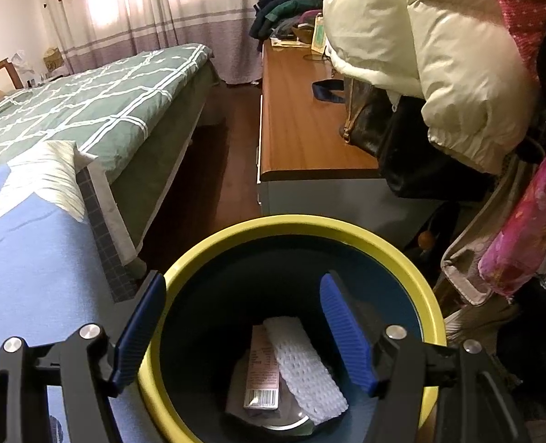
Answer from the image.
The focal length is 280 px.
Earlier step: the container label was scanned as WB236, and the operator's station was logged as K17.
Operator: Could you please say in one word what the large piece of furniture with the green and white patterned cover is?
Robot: Bed
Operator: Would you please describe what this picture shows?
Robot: A robot's or hand-held gripper is over a round, yellow-rimmed container with a few items inside, in a room with a bed, a wooden-topped piece of furniture and hanging coats and bags.
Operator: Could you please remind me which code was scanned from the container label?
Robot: It was WB236.
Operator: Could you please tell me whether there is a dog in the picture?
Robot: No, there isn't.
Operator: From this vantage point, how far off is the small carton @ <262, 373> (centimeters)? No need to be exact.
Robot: 30 cm
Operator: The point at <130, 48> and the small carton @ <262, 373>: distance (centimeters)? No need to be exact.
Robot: 315 cm
